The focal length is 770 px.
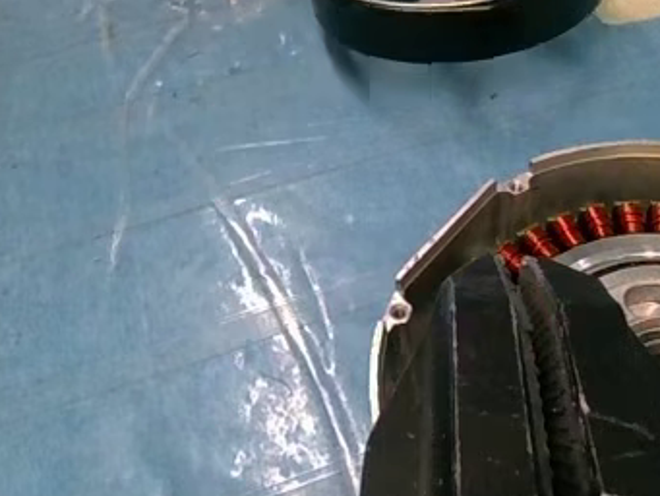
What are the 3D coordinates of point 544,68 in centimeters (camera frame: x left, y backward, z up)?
(-5.8, -19.9, 4.8)

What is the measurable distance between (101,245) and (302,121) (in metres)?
0.058

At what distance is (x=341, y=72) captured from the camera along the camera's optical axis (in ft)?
0.684

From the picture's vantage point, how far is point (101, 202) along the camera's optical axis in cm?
19.0

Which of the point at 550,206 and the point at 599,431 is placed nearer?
the point at 599,431

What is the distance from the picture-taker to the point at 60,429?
15.6 centimetres

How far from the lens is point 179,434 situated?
0.152 meters

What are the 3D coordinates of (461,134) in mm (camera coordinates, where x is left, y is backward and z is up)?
(-33, -188, 28)

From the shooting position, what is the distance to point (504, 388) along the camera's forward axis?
69mm

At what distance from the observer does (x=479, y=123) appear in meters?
0.190

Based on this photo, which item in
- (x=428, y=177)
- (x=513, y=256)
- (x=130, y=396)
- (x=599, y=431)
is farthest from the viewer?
(x=428, y=177)

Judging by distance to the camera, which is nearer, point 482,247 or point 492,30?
point 482,247

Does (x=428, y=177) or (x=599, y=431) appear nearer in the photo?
(x=599, y=431)

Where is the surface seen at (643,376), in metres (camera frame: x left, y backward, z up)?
(-0.030, -0.069, -0.012)

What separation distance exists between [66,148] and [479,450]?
0.548ft

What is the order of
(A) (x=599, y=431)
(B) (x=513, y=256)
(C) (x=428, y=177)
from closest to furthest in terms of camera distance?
(A) (x=599, y=431) → (B) (x=513, y=256) → (C) (x=428, y=177)

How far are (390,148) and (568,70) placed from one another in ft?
0.180

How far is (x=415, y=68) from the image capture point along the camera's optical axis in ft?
0.674

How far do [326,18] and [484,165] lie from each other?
57 millimetres

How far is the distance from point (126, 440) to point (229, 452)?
0.066 ft

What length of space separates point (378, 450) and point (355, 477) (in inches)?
3.01

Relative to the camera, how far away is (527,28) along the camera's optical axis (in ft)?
0.574

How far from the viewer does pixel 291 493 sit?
0.467 ft
